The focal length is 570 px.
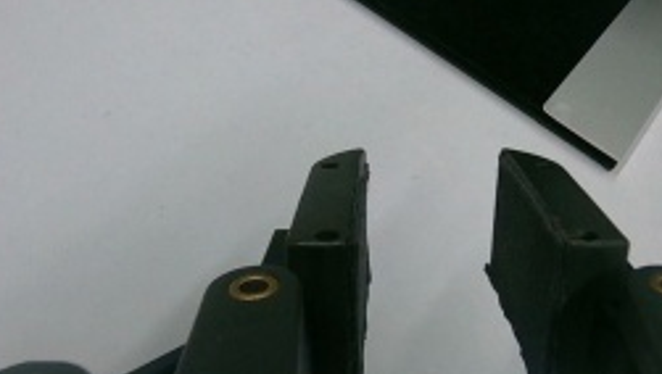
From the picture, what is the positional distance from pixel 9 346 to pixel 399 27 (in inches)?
5.70

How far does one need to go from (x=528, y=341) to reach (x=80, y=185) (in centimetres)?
12.2

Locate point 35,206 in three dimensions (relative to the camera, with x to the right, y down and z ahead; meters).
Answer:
(-0.074, 0.005, 0.154)

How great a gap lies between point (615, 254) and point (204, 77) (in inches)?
5.37

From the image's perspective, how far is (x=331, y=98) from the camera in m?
0.179

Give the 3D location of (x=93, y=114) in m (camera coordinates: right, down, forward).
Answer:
(-0.066, -0.020, 0.171)

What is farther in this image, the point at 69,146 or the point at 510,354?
the point at 69,146

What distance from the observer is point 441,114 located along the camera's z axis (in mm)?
179

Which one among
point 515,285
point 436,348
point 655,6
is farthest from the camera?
point 655,6

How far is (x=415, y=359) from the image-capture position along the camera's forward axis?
138mm

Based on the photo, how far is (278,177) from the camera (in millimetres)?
163

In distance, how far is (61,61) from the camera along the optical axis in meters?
0.179

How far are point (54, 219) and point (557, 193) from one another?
0.124 metres

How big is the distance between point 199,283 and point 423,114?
84 mm

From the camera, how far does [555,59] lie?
19.1 cm

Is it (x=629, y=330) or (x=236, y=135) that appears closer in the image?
(x=629, y=330)

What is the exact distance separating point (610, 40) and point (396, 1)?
79 mm

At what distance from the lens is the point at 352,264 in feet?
0.270

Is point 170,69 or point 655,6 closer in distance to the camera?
point 170,69

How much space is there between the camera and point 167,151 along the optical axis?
166 mm

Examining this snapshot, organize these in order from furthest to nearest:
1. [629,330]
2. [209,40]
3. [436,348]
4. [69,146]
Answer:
[209,40], [69,146], [436,348], [629,330]

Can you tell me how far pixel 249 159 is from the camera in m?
0.166

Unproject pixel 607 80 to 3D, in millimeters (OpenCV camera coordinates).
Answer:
(95, -37, 189)
